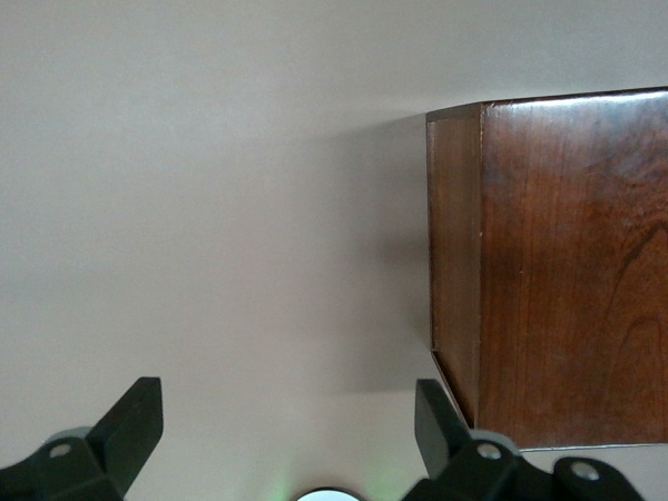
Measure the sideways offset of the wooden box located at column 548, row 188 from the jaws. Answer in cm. right by 21.2 centimetres
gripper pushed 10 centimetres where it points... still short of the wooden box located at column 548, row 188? yes
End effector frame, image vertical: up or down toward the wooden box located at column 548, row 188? up
